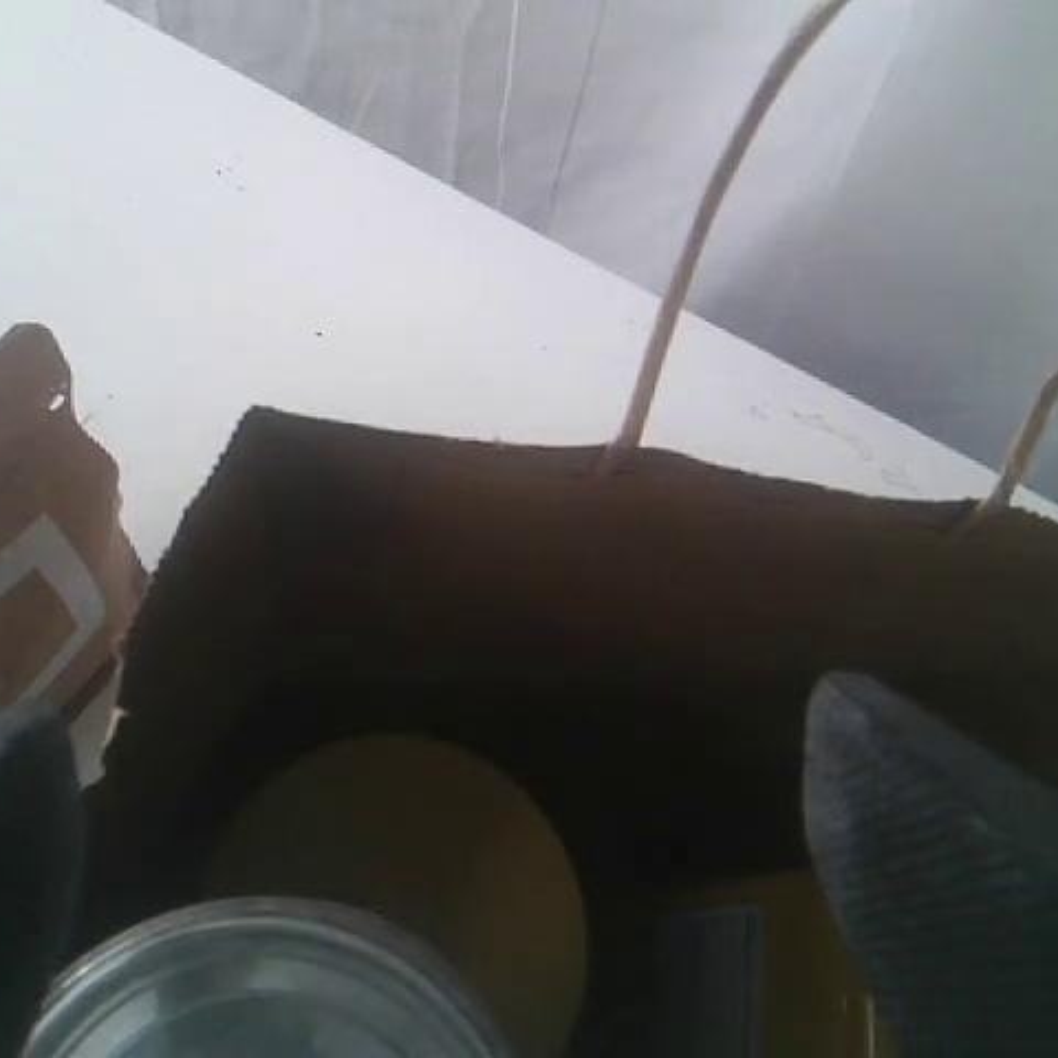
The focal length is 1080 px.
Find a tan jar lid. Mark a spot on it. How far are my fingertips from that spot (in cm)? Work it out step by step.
Where the fingertips would meet: at (435, 788), depth: about 12.0 cm
Tan jar lid: at (404, 862), depth: about 25.8 cm
Forward = object depth - fingertip depth = 25.8 - 12.0 = 13.8 cm
Right of the fingertips: about -0.6 cm
Down from the fingertips: about 5.6 cm
Straight-line distance = sqrt(forward^2 + right^2 + down^2) = sqrt(13.8^2 + (-0.6)^2 + 5.6^2) = 14.9 cm
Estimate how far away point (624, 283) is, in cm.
61.2
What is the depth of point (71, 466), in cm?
36.4
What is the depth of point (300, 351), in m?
0.562
